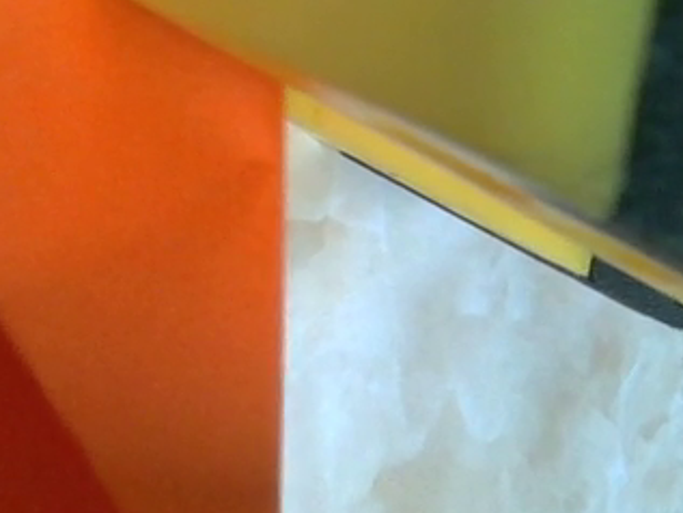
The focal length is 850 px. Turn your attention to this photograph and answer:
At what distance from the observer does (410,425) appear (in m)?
0.150

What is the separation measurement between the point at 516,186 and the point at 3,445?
2.42 inches

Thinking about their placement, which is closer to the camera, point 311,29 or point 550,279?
point 311,29

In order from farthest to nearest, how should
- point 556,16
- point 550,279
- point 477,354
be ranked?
point 550,279 > point 477,354 > point 556,16

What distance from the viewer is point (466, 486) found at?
0.167 metres

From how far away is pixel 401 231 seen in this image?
0.145 m

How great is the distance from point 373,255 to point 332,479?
0.036 metres

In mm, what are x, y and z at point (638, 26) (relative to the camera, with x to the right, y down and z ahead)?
(11, -9, 34)

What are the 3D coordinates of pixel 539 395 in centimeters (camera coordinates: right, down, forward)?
(4.2, 3.0, 19.0)

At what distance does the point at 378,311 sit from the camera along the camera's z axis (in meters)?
0.141

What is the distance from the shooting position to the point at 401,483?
0.490ft

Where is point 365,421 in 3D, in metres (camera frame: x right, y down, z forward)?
(0.004, 0.027, 0.140)

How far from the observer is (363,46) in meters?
0.039

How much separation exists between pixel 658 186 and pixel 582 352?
179 mm

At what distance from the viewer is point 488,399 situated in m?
0.172

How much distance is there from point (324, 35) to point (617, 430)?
0.207 meters

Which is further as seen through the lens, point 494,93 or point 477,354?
point 477,354

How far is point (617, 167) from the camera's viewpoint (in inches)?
1.37

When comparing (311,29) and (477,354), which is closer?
(311,29)

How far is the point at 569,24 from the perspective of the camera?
34 millimetres

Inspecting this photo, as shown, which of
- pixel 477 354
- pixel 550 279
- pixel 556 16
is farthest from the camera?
pixel 550 279

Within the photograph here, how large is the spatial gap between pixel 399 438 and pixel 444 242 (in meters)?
0.036
